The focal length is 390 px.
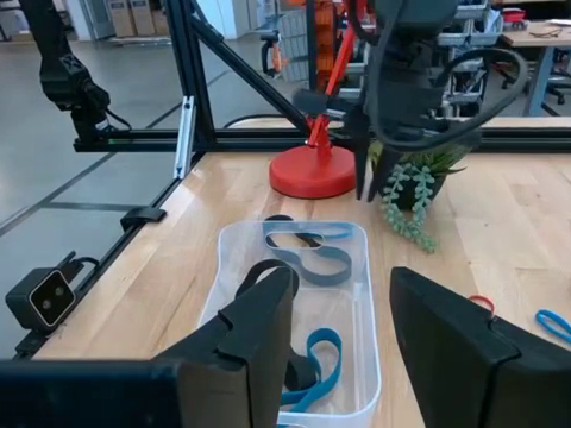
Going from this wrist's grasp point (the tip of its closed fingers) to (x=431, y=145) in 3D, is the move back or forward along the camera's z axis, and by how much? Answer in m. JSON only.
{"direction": "forward", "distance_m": 0.244}

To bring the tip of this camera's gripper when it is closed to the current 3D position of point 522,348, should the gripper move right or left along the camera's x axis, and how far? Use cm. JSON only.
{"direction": "right", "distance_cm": 2.3}

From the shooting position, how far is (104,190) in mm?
2440

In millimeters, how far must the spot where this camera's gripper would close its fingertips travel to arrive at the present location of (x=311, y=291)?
301

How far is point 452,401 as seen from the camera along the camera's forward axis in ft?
0.23

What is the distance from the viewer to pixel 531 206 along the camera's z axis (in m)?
0.50

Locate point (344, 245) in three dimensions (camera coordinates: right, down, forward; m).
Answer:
(0.072, 0.038, 0.464)

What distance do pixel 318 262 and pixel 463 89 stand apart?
2083mm

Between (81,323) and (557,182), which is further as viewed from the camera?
(557,182)

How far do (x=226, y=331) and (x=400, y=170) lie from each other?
0.45m

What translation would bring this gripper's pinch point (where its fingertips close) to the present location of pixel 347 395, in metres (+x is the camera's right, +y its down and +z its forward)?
(0.034, 0.124, 0.193)

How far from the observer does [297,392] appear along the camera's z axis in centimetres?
29.6

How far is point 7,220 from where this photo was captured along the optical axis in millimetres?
2206

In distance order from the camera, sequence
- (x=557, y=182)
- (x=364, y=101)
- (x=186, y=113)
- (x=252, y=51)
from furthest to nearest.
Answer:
(x=252, y=51) > (x=186, y=113) > (x=557, y=182) > (x=364, y=101)

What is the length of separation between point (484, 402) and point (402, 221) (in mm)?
431

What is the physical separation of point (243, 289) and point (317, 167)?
25.5 cm

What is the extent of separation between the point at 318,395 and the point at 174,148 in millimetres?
590

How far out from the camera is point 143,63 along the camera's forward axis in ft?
16.17

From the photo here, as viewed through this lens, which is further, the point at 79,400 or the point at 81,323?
the point at 81,323

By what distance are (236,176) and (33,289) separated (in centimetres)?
34.5

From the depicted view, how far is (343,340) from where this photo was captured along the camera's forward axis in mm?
348

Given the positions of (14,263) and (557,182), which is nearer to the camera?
(557,182)

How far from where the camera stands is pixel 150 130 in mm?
804

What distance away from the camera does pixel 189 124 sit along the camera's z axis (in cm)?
68.2

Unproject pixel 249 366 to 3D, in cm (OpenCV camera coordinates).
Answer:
(-0.6, 2.3, 5.9)

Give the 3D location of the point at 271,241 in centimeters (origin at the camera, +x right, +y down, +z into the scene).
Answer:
(-1.6, 3.5, 48.2)

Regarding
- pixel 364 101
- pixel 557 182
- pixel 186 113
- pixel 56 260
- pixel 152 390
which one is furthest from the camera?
pixel 56 260
